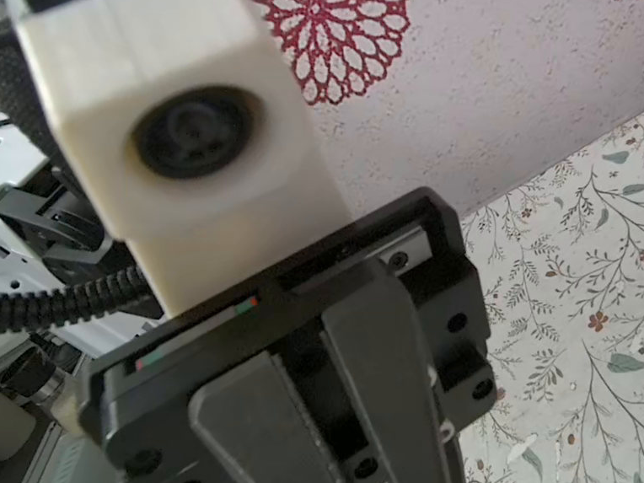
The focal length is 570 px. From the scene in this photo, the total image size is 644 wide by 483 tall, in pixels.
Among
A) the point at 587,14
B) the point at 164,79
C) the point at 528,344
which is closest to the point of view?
the point at 164,79

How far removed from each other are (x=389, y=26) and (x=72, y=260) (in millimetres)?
481

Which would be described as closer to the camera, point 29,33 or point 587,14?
point 29,33

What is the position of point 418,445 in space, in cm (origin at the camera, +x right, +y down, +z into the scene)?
(2.0, 3.8, 11.2)

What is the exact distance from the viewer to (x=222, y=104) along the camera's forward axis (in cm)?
9.1

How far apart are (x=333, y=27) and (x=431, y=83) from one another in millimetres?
129

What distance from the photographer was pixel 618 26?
61.7 cm

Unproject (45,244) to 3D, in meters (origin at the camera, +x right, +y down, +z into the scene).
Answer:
(-0.113, 0.001, 0.277)

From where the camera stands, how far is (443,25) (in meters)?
0.634

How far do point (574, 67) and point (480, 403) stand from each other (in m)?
0.599

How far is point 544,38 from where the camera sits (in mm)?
632

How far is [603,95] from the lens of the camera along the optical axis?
663mm

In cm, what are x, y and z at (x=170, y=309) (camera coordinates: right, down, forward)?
(-3.4, 1.5, 14.8)

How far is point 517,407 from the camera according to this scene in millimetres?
455

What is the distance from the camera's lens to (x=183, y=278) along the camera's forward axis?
5.56 inches

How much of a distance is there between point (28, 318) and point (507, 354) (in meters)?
0.419

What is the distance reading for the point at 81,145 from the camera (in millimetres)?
86

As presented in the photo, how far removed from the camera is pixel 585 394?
42.0 centimetres

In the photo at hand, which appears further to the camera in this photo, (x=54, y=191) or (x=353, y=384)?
(x=54, y=191)

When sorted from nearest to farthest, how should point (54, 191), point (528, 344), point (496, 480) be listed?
point (54, 191) → point (496, 480) → point (528, 344)

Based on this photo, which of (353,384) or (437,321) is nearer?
(353,384)

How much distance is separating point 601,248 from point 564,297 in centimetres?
6.2
